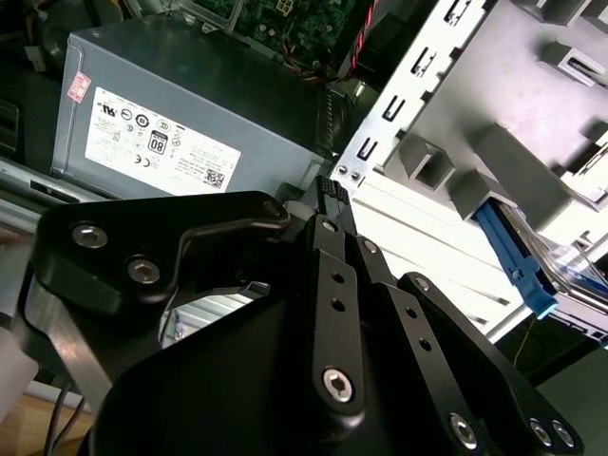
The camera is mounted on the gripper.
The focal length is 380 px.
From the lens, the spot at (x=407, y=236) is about 16.4 inches away.
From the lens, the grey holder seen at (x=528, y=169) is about 10.6 inches away.
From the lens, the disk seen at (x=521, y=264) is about 10.8 inches away.
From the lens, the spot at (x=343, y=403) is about 2.4 inches away.
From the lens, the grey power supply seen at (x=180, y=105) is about 7.4 inches away.
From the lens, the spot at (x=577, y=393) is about 66.2 inches away.
